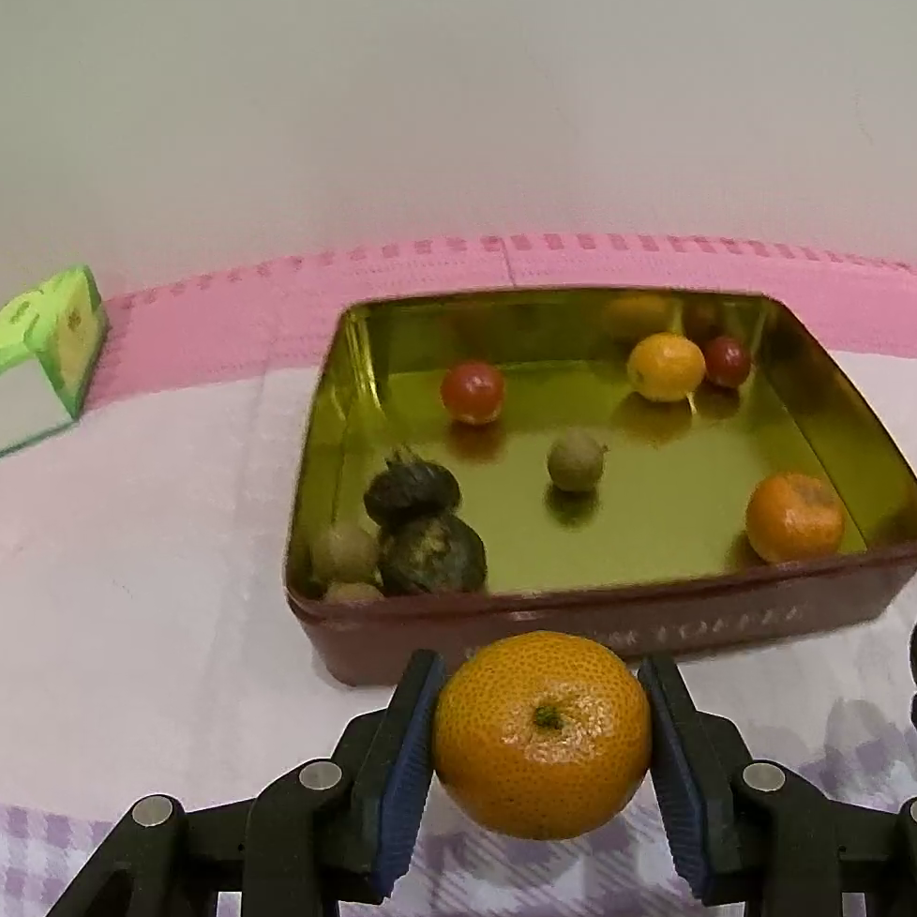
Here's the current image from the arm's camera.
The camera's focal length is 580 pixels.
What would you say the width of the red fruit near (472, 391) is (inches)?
1.2 inches
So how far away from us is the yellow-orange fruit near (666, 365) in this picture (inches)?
10.8 inches
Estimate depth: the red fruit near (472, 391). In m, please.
0.259 metres
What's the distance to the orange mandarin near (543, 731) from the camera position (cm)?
9.1 centimetres
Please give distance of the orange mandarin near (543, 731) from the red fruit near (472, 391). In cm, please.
19.5 centimetres
